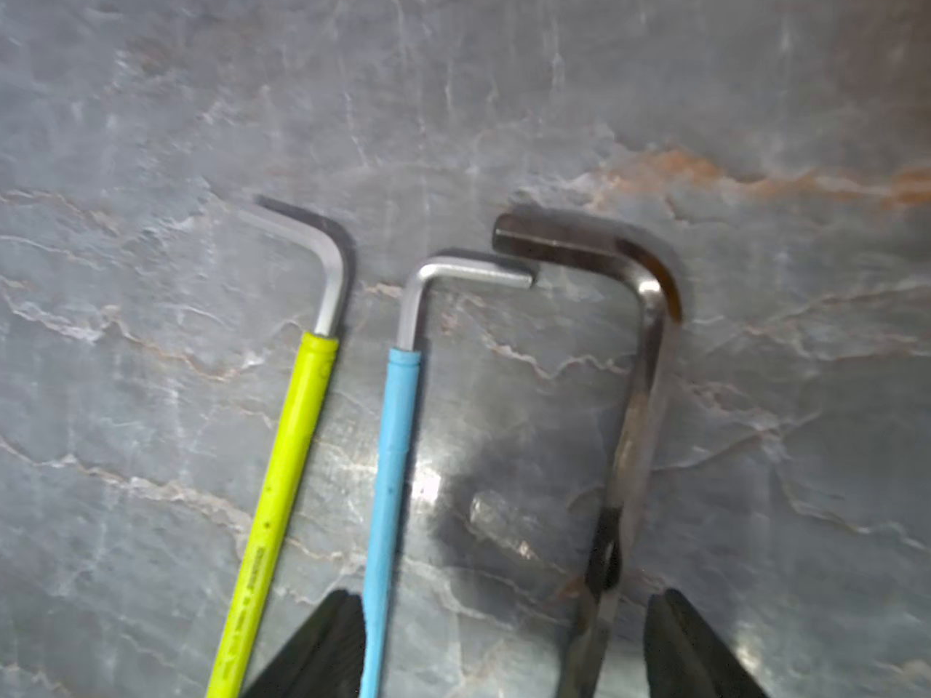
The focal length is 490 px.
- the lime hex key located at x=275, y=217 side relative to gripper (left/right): left
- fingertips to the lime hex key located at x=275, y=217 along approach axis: 0.055 meters
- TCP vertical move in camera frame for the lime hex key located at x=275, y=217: up
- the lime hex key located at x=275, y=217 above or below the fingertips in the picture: above
